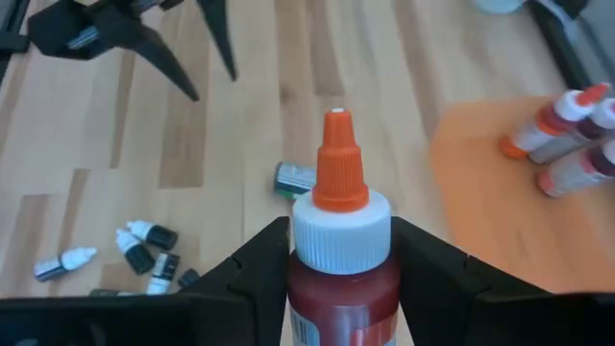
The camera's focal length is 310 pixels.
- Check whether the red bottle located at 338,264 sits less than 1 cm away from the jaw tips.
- No
